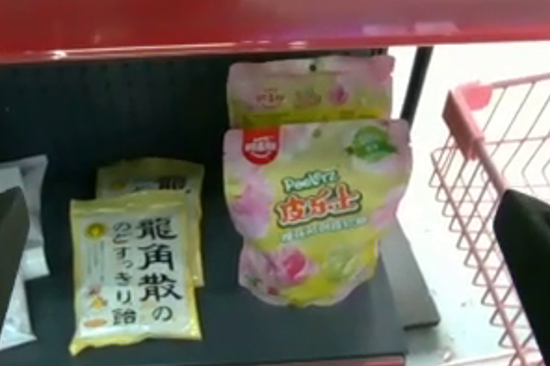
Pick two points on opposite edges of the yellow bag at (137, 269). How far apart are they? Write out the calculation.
Real size ≈ 11.9 cm
Edges: (75, 276), (188, 265)
Size in the image = √((188 - 75)² + (276 - 265)²) = 114 px
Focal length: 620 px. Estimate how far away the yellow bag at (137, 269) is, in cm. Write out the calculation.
Distance = focal length × real size / size in the image = 620 × 11.9 / 114 = 64.7 cm
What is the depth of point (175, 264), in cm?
65.5
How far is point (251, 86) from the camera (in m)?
0.610
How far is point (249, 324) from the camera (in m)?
0.637
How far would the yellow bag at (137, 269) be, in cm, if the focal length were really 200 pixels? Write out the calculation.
Distance = focal length × real size / size in the image = 200 × 11.9 / 114 = 20.9 cm
